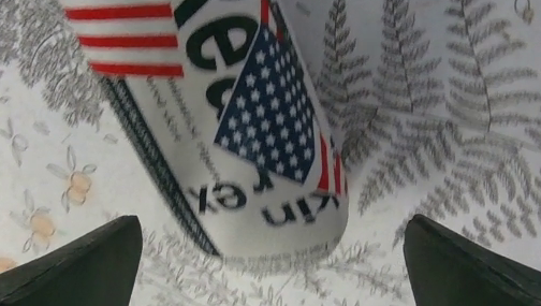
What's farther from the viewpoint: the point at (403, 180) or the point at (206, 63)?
the point at (403, 180)
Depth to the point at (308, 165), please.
13.2 cm
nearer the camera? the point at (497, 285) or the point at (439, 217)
the point at (497, 285)
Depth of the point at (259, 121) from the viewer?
12.6 cm
